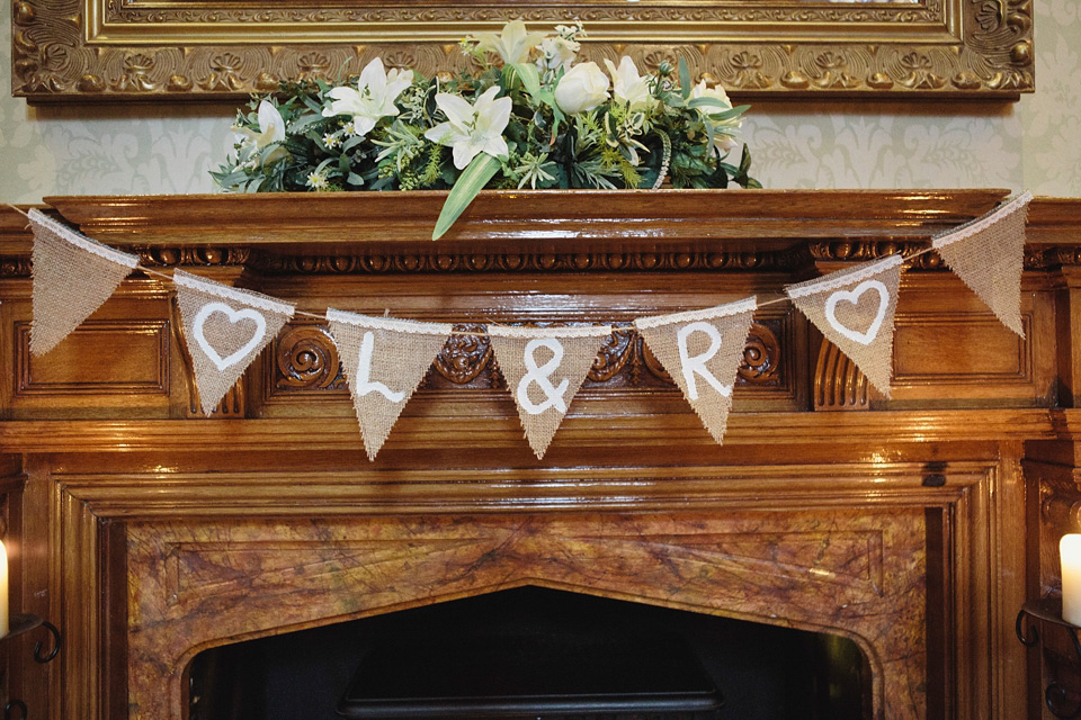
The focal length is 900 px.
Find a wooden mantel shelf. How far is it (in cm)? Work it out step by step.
Pixel: (511, 216)
Edge pixels: (65, 216), (1004, 196)
Span in the image = √((1004 - 65)² + (216 - 196)²) = 939 px
True span ≈ 143.6 cm
Depth = focal length · true span / span in the image = 900 · 143.6 / 939 = 137.6 cm
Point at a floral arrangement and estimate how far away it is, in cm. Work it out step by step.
Pixel: (491, 128)
Edge pixels: (234, 133), (739, 119)
Span in the image = √((739 - 234)² + (133 - 119)²) = 505 px
True span ≈ 81.7 cm
Depth = focal length · true span / span in the image = 900 · 81.7 / 505 = 145.6 cm
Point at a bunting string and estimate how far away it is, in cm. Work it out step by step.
Pixel: (521, 350)
Edge pixels: (33, 334), (1018, 318)
Span in the image = √((1018 - 33)² + (334 - 318)²) = 985 px
True span ≈ 148.8 cm
Depth = focal length · true span / span in the image = 900 · 148.8 / 985 = 136.0 cm
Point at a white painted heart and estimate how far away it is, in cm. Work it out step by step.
Pixel: (233, 320)
Edge pixels: (193, 333), (266, 330)
Span in the image = √((266 - 193)² + (333 - 330)²) = 73 px
True span ≈ 11.0 cm
Depth = focal length · true span / span in the image = 900 · 11.0 / 73 = 135.6 cm
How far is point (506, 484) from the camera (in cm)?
156.8
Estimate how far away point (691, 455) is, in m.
1.578
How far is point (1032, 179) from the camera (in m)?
1.774
